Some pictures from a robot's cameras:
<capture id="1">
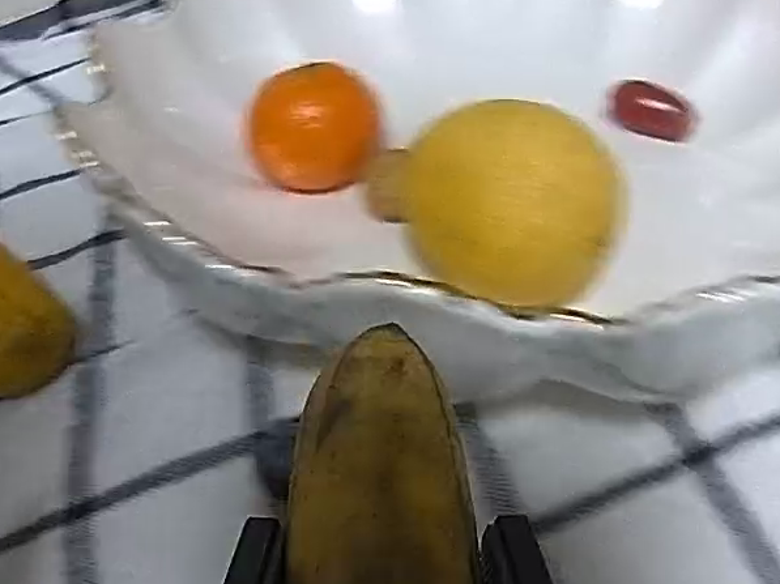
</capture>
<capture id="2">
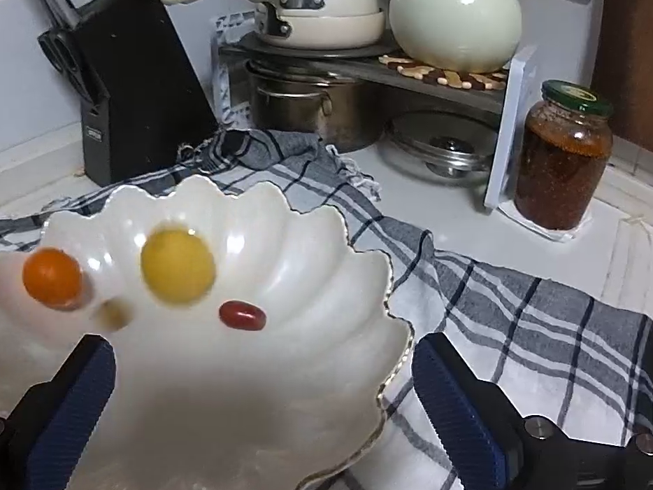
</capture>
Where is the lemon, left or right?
left
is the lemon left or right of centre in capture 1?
right
